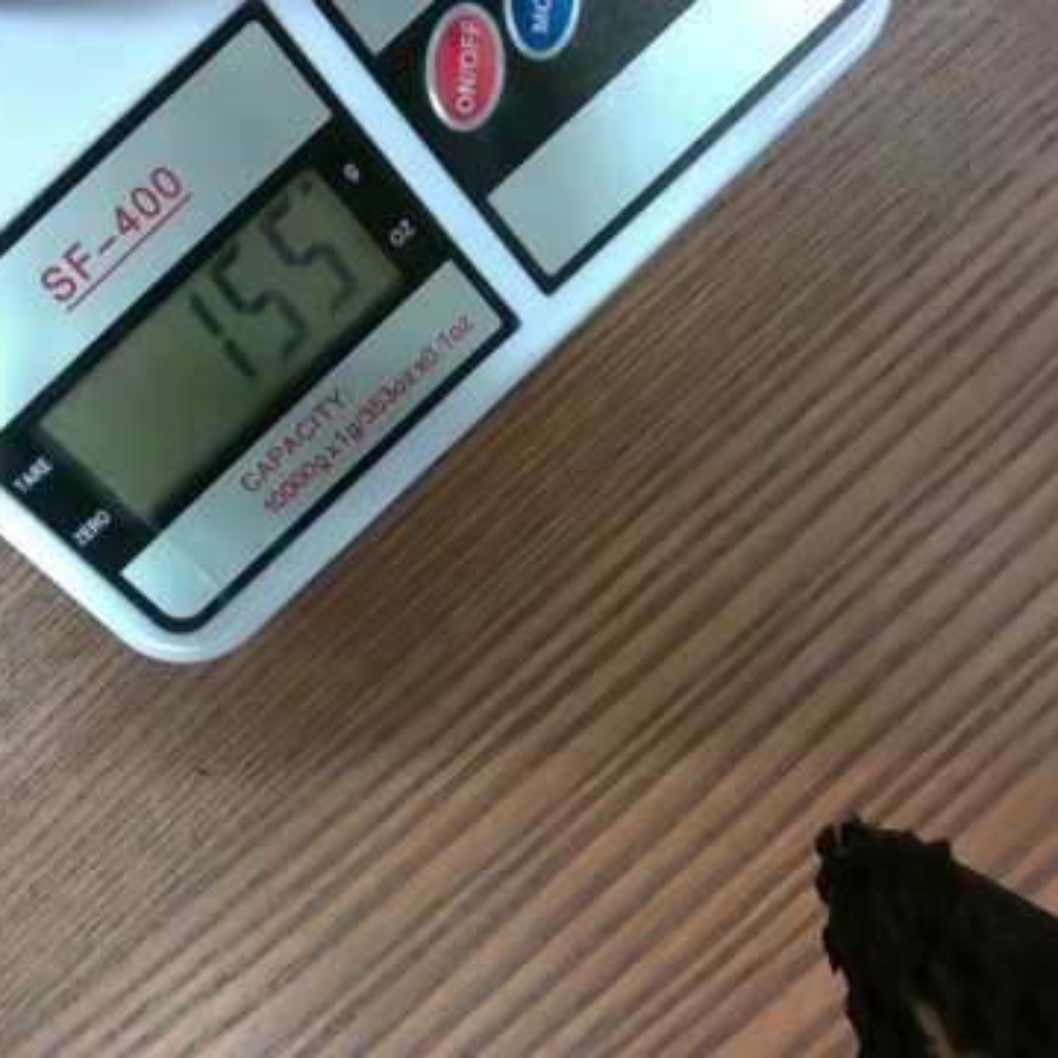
- Longest side of the display seen at (239, 333) — how long?
- I'd guess 50 mm.
- How much jaw opening does the display seen at (239, 333) require?
- Roughly 19 mm.
